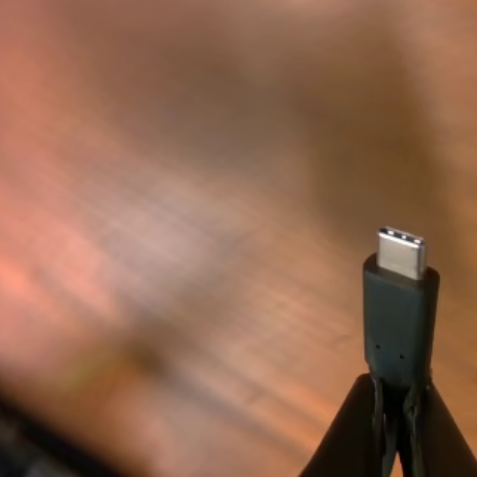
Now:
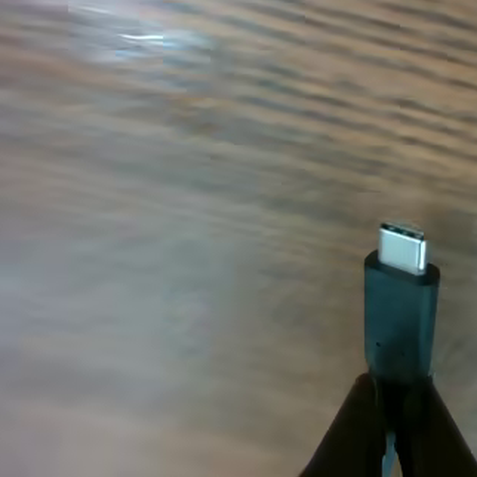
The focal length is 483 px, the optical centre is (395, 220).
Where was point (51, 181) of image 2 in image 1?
out of view
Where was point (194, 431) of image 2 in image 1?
out of view
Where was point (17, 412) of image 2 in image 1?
[460, 207]
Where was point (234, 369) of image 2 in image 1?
out of view
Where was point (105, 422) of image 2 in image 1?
out of view
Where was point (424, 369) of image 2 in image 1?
on the gripper
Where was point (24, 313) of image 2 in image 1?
out of view
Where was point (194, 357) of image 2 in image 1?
out of view
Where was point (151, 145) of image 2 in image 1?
out of view
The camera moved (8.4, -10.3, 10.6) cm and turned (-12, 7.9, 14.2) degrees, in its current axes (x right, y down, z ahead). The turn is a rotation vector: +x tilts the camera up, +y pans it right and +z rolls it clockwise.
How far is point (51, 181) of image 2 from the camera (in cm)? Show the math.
Match in image 1: out of view, so can't triangulate
Depth: about 8.8 cm
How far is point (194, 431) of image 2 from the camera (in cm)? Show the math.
Match in image 1: out of view, so can't triangulate
Depth: about 11.5 cm
